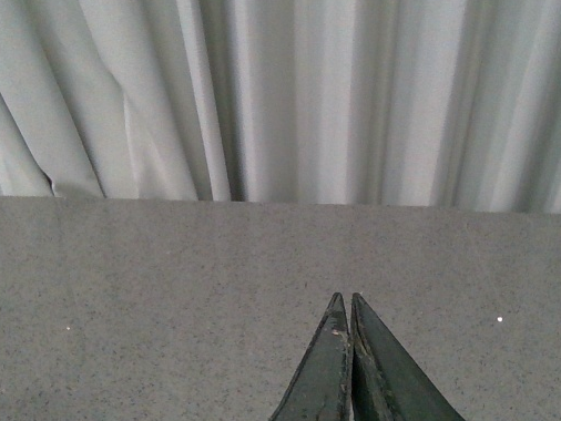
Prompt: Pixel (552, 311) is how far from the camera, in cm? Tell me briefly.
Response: The camera is separated from pixel (552, 311) by 47.5 cm.

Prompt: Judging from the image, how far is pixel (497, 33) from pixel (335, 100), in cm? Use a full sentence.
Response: Measured in 3D, the distance from pixel (497, 33) to pixel (335, 100) is 23.2 cm.

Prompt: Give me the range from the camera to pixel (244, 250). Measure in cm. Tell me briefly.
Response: The photo places pixel (244, 250) at a depth of 59.2 cm.

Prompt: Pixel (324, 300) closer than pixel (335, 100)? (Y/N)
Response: Y

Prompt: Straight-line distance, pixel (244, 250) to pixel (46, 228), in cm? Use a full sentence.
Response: A string stretched from pixel (244, 250) to pixel (46, 228) would measure 30.0 cm.

